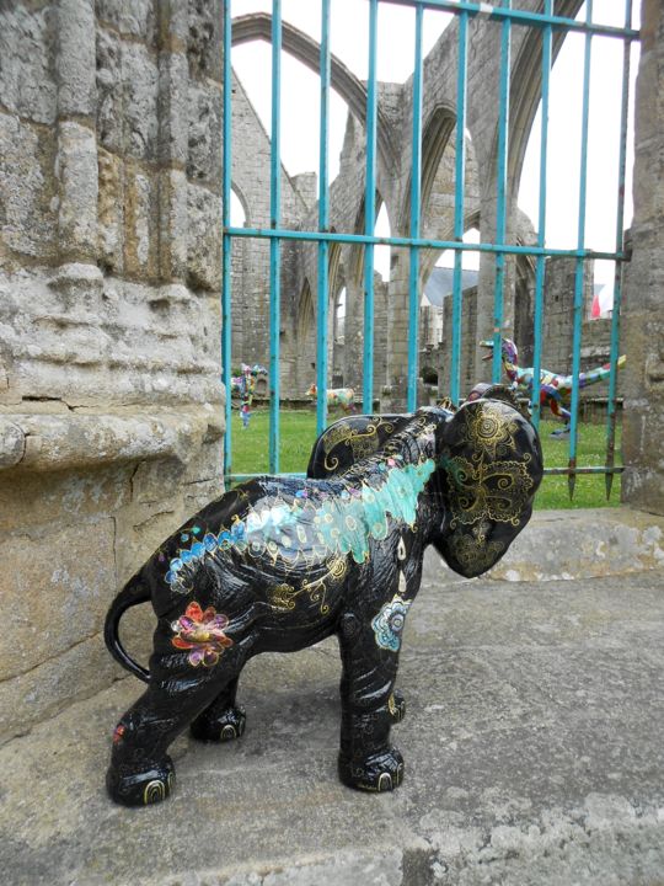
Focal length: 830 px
distance between the black elephant sculpture located at column 319, row 577 and the horizontal metal rail located at column 423, row 241 (m) ... 1.28
physical length of the horizontal metal rail located at column 423, row 241 (m) ... 1.04
the vertical metal bar located at column 458, row 208 width (real) (m) ... 0.02
camera depth of the horizontal metal rail located at column 423, row 241 (m) ... 2.30
longest extent of the black elephant sculpture located at column 319, row 577 (m) ... 0.88
closest to lens, the black elephant sculpture located at column 319, row 577 or the vertical metal bar located at column 458, row 208 ... black elephant sculpture
